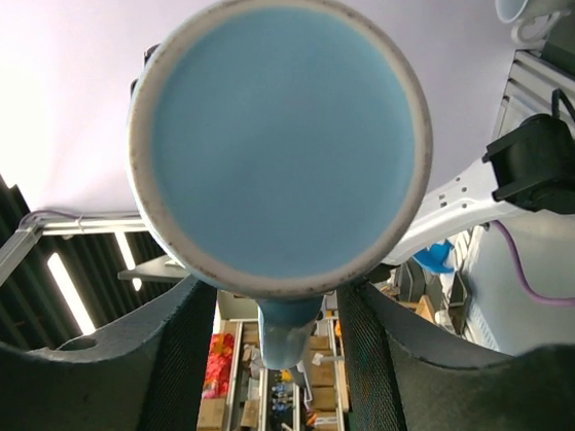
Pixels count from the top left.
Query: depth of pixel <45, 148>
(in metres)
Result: 0.742 m.
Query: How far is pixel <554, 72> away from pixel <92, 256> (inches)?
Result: 115.2 in.
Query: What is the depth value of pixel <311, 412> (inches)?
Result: 155.3 in.
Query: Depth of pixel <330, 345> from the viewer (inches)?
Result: 172.1 in.
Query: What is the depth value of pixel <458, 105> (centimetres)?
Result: 70.4 cm.
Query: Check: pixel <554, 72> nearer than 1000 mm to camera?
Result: Yes.
